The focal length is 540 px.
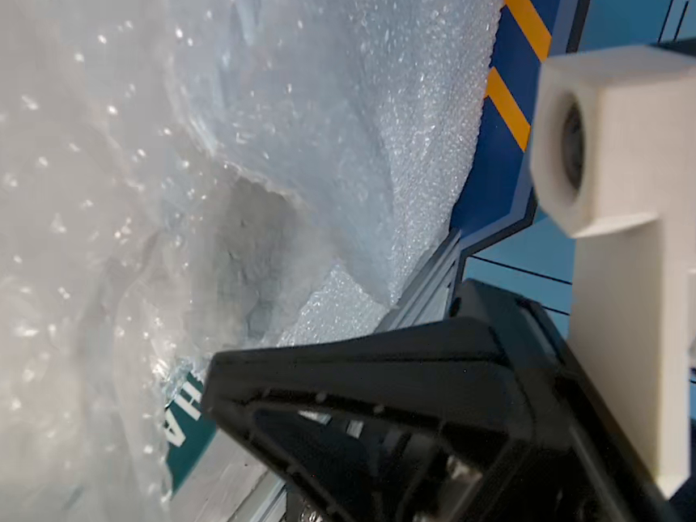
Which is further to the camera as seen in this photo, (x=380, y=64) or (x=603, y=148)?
(x=380, y=64)

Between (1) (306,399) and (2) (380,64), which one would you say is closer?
(1) (306,399)

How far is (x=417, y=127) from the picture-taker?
387 mm

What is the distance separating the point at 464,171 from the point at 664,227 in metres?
0.475

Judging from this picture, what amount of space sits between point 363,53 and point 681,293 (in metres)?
0.195

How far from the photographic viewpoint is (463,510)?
0.462ft

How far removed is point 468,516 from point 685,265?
0.074 m

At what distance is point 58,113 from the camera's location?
0.120 m

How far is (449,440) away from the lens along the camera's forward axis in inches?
5.32

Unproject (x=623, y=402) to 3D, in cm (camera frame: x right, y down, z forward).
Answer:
(6.3, 3.1, 13.6)

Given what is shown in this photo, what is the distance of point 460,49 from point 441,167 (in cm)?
9.1

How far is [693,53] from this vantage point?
0.116 meters

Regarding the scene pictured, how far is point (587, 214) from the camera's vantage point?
112mm

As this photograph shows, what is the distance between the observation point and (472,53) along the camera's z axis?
481mm

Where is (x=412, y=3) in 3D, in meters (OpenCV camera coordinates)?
(0.033, -0.133, 0.316)

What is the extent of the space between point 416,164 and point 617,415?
285 millimetres

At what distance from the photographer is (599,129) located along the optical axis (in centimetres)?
10.6

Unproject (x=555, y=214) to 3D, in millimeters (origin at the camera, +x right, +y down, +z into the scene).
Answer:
(43, -9, 124)

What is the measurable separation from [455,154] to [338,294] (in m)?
0.229

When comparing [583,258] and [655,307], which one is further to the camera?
[583,258]

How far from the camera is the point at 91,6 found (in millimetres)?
126

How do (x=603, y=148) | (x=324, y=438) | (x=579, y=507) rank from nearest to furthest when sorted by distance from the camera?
(x=603, y=148) → (x=579, y=507) → (x=324, y=438)

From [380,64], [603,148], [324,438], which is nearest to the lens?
[603,148]
